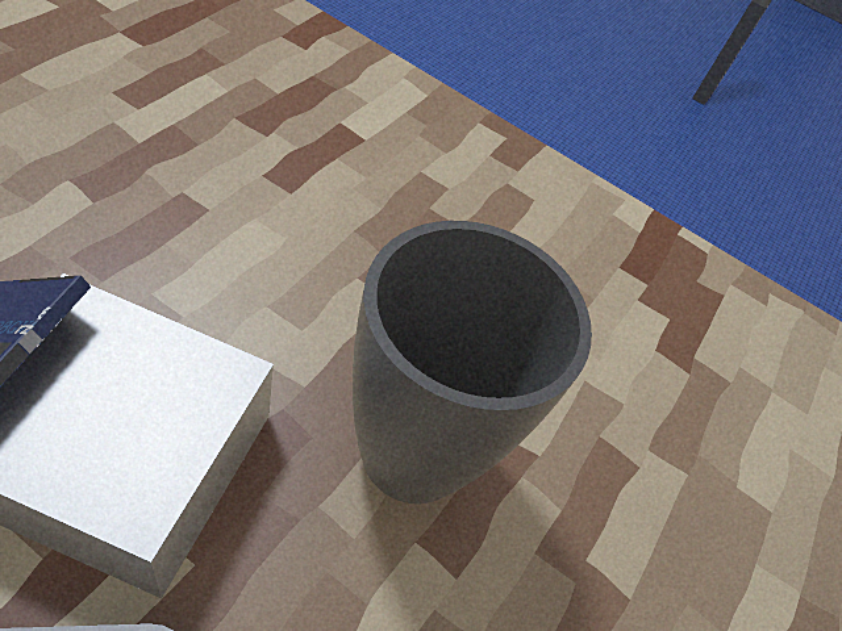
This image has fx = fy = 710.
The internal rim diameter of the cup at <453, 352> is 0.065 meters.
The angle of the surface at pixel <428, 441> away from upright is 4°.
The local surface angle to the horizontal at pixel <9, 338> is 34°.
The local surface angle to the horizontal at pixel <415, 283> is 87°.
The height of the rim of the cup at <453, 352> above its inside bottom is 0.101 meters.
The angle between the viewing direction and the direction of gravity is 39°.
